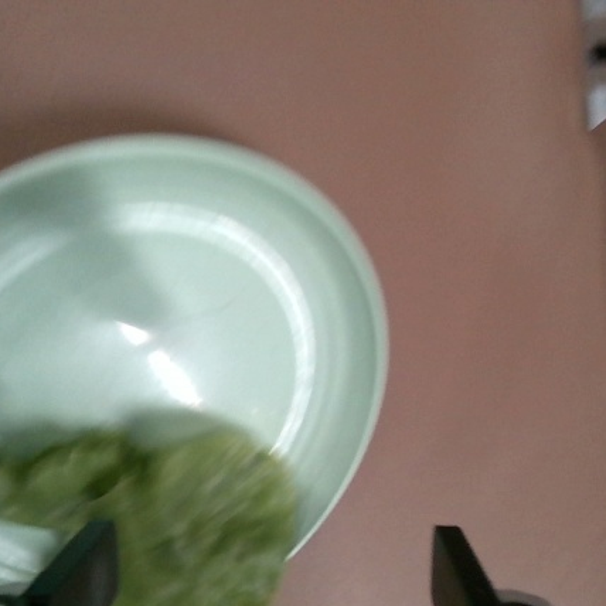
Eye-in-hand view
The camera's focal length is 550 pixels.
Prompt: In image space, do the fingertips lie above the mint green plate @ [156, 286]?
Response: No.

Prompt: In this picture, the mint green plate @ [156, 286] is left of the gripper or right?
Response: For the mint green plate, it's left.

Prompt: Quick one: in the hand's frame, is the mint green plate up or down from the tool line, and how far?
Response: You need 0.080 meters up.

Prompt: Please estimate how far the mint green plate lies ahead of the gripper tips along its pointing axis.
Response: 0.037 meters from the fingertips.

